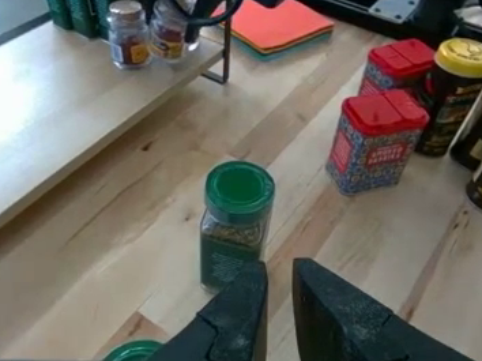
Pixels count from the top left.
How wide is the red paprika tin @ (383, 119) from the gripper's point of view, in millimeters? A rough figure will do. Approximately 69 mm
Okay, the red paprika tin @ (383, 119) versus the green-lidded spice jar @ (240, 185): which one's closer to the camera? The green-lidded spice jar
